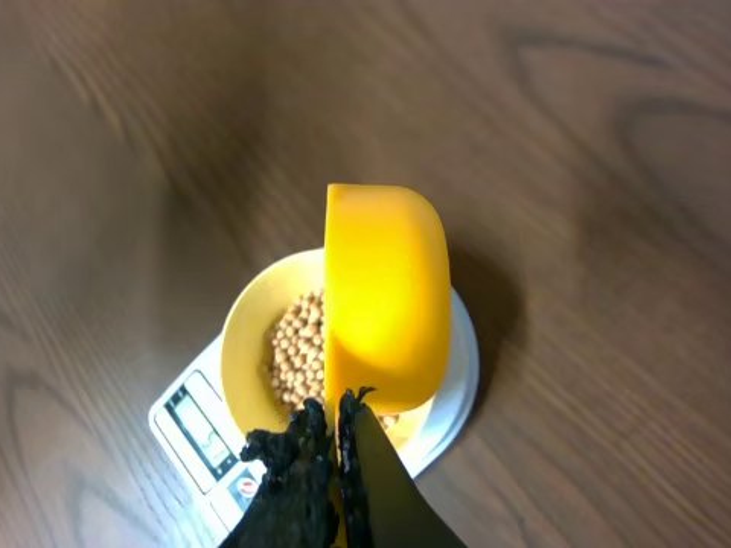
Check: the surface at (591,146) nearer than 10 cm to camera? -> no
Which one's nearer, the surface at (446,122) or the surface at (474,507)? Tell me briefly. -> The surface at (474,507), it seems.
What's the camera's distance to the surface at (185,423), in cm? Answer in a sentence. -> I'd estimate 33.6 cm.
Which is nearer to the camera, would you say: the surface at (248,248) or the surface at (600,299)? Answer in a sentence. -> That's the surface at (600,299).
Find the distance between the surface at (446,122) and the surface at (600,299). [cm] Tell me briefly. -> Roughly 15.4 cm in a straight line.
